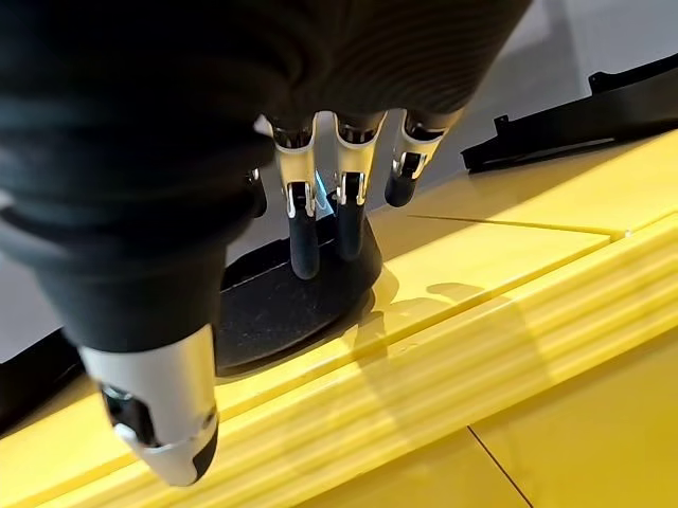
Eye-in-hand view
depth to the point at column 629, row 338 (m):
0.13
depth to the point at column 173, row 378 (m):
0.07
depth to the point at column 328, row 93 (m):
0.07
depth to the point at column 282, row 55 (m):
0.05
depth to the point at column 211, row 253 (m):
0.06
